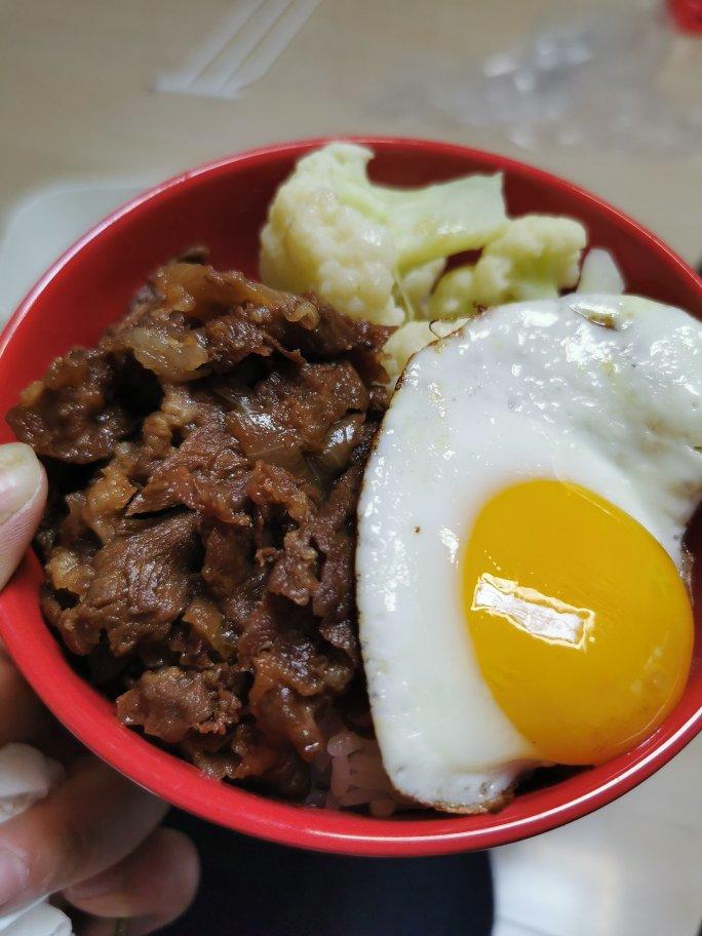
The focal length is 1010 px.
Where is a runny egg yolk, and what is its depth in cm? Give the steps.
Pixel: (575, 620)
Edge pixels: (523, 482), (624, 749)
Span in the image = √((624 - 523)² + (749 - 482)²) = 285 px
Physical span ≈ 4.3 cm
Distance = focal length · physical span / span in the image = 1010 · 4.3 / 285 = 15.2 cm
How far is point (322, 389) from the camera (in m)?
0.163
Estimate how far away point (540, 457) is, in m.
0.164
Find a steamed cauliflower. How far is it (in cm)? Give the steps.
Pixel: (411, 247)
Edge pixels: (263, 229), (611, 275)
Span in the image = √((611 - 263)² + (275 - 229)²) = 351 px
Physical span ≈ 6.7 cm
Distance = focal length · physical span / span in the image = 1010 · 6.7 / 351 = 19.3 cm
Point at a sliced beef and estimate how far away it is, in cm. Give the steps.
Pixel: (213, 516)
Edge pixels: (197, 254), (230, 779)
Span in the image = √((230 - 197)² + (779 - 254)²) = 526 px
Physical span ≈ 8.1 cm
Distance = focal length · physical span / span in the image = 1010 · 8.1 / 526 = 15.6 cm
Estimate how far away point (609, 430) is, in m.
0.167
